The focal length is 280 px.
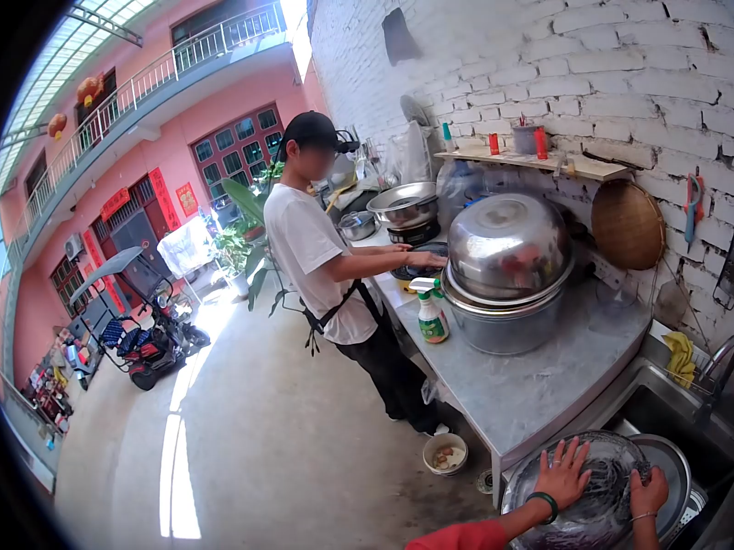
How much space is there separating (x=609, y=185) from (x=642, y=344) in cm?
53.1

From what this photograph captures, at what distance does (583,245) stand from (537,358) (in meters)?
0.416

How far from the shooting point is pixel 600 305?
600 mm

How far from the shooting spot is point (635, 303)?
542 mm

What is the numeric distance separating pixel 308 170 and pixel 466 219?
575 millimetres

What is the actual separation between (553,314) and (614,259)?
0.929 ft

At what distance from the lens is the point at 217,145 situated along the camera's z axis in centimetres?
645.2

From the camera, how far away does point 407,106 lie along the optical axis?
145.2 cm

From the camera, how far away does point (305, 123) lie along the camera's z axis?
0.856 m

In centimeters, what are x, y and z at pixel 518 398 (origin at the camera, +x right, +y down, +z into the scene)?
(32.8, 28.0, 51.8)

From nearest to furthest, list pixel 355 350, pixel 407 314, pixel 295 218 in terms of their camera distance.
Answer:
pixel 295 218 → pixel 407 314 → pixel 355 350

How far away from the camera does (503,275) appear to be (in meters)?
0.591

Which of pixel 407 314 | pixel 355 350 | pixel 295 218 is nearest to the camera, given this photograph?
pixel 295 218

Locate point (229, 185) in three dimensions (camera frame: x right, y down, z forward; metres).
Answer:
(-0.962, -0.599, 1.690)

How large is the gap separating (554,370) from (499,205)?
431 millimetres

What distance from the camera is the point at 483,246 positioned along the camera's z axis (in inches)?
21.74

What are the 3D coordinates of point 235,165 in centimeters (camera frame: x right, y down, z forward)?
(-385.5, -305.1, 699.4)

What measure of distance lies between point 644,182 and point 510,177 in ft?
1.521

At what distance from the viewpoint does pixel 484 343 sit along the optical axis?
0.686m

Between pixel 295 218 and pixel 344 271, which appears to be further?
pixel 344 271

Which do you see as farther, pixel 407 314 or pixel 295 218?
pixel 407 314

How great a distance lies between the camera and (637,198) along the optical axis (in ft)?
1.354
